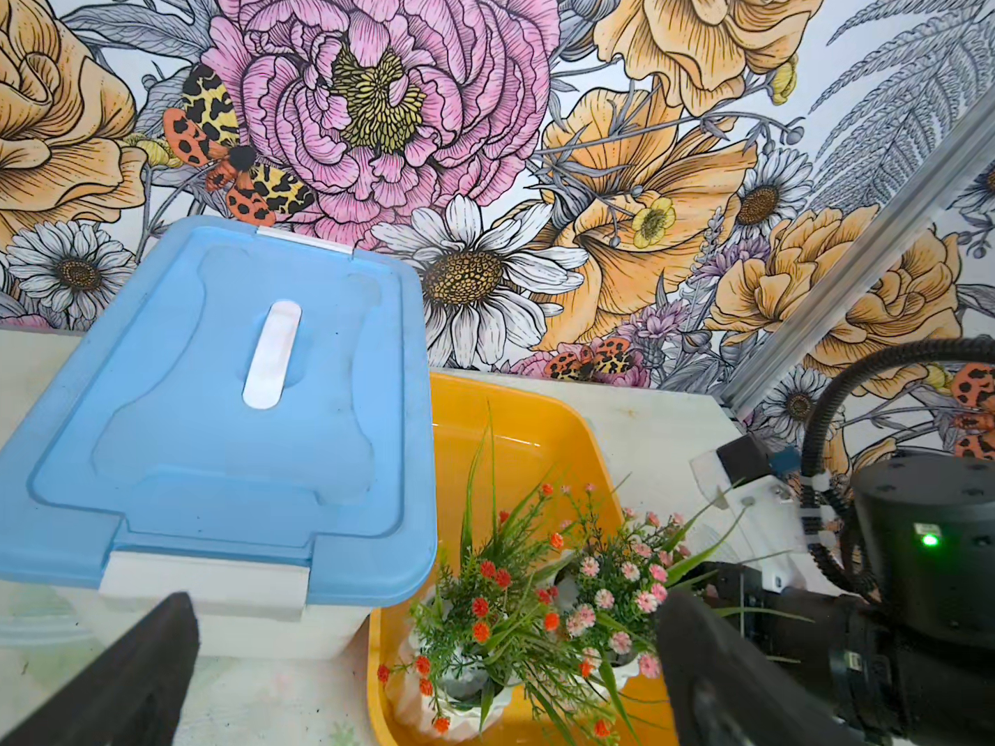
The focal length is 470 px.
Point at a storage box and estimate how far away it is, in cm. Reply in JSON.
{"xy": [218, 459], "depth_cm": 27.6}
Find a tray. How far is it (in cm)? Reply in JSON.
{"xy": [543, 436], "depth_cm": 59.1}
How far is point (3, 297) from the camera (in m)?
0.531
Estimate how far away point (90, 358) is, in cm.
30.0
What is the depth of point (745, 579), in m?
0.287
